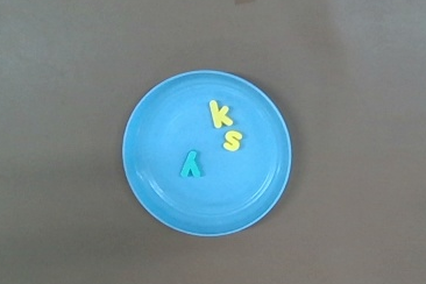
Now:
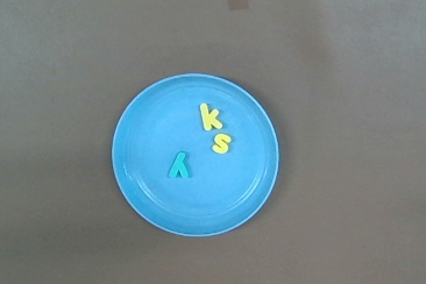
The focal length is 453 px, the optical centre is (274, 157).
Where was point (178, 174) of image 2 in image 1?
[190, 173]
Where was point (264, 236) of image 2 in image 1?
[279, 234]
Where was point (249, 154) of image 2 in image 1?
[261, 150]
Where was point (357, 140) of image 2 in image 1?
[372, 132]
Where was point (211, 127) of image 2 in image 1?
[221, 124]
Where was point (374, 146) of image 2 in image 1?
[389, 138]
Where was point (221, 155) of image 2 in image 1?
[233, 152]
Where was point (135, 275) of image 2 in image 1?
[150, 276]
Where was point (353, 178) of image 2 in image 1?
[369, 172]
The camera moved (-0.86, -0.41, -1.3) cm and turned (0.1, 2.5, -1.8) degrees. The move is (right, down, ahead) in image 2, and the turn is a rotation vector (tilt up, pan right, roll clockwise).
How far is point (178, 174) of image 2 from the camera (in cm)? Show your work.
Same point in image 1: (190, 173)
Lens distortion: small
With the camera's turn undone = (190, 173) rotated by (-0.1, -2.5, 1.8) degrees = (169, 171)
Disparity in x = 169 − 178 = -9 px, too small to triangulate
Depth by eye ≈ 55.8 cm
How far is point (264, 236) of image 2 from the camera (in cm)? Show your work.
Same point in image 1: (279, 234)
Lens distortion: small
With the camera's turn undone = (279, 234) rotated by (-0.1, -2.5, 1.8) degrees = (257, 235)
Disparity in x = 257 − 264 = -7 px, too small to triangulate
Depth by eye ≈ 58.8 cm
